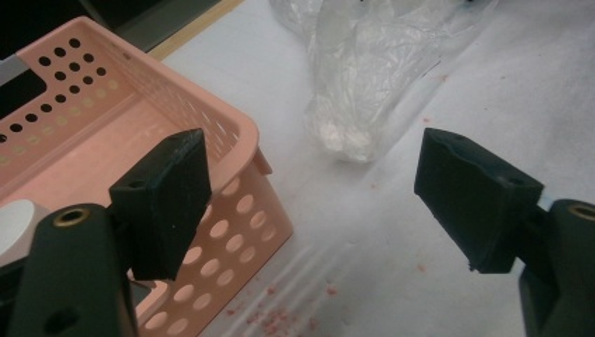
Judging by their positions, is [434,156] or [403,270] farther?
[403,270]

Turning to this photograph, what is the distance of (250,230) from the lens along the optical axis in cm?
14.2

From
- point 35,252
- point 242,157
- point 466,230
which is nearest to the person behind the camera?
point 35,252

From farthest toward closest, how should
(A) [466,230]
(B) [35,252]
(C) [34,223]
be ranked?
1. (C) [34,223]
2. (A) [466,230]
3. (B) [35,252]

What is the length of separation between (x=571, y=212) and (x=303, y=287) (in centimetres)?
11.9

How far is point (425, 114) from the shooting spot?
204 millimetres

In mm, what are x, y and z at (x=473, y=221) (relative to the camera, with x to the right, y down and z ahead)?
(48, 14, 82)

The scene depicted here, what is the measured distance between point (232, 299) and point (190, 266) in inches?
2.02

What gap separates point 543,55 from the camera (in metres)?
0.20

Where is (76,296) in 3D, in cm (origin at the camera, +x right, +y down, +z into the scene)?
(-3.7, 2.1, 5.0)

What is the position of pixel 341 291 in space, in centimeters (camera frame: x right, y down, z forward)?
(2.2, 6.1, 15.0)

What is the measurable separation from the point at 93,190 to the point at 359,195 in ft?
0.71

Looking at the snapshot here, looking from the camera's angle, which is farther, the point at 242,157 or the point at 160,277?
the point at 242,157

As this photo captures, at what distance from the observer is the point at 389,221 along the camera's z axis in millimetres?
166

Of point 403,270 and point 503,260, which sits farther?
point 403,270

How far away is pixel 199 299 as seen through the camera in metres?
0.14

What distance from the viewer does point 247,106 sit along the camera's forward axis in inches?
10.43

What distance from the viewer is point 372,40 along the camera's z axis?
25.8 cm

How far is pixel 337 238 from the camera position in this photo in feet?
0.55

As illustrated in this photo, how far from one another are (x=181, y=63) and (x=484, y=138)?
0.31 m

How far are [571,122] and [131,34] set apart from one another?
66.10 inches

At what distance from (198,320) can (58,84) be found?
0.27 meters

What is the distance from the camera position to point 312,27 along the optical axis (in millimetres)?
303
